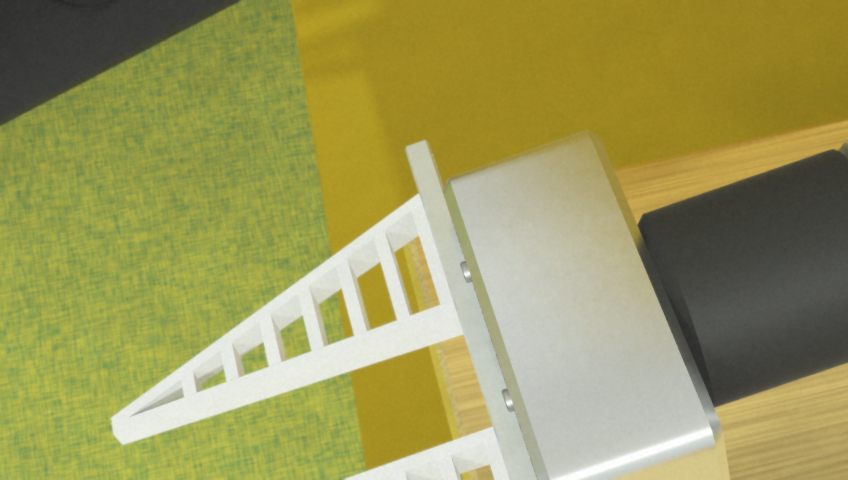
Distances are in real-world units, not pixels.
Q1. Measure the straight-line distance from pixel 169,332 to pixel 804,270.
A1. 117.1 centimeters

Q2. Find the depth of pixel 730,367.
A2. 31.9 centimeters

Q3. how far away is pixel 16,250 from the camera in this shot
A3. 147.8 centimeters

